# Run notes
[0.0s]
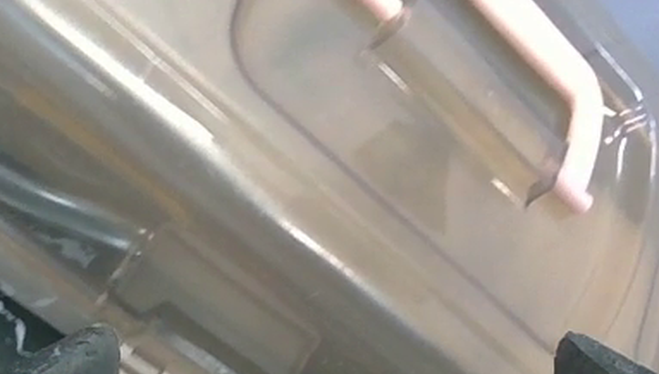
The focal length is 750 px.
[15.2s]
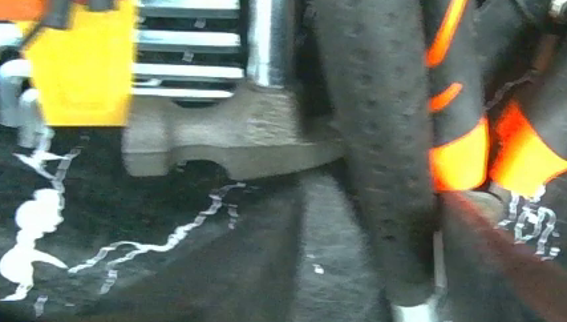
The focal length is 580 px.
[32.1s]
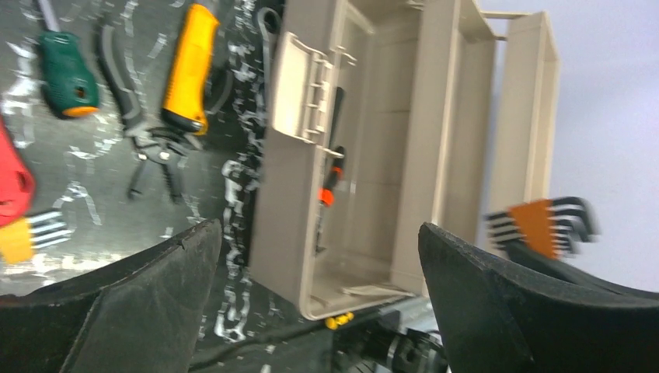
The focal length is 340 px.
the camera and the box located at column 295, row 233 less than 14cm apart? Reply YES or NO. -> NO
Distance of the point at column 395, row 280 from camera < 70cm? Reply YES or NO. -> YES
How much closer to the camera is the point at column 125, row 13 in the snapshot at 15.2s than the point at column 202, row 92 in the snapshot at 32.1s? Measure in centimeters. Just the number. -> 22.7
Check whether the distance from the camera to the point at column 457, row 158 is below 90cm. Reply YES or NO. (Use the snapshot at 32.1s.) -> YES
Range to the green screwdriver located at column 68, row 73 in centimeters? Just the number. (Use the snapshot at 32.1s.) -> 24.6
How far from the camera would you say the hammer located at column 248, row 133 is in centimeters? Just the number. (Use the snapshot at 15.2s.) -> 12.9
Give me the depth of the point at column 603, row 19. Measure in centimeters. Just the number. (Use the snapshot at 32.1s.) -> 62.8
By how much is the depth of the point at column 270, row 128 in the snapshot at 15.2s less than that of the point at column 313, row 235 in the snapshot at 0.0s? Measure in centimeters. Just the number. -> 7.9
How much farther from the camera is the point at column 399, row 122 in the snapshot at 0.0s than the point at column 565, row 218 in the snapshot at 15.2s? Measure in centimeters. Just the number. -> 6.6
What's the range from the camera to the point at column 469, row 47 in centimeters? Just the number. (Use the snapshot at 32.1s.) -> 50.6
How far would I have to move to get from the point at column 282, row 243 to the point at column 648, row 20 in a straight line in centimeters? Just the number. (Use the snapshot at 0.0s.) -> 47.4
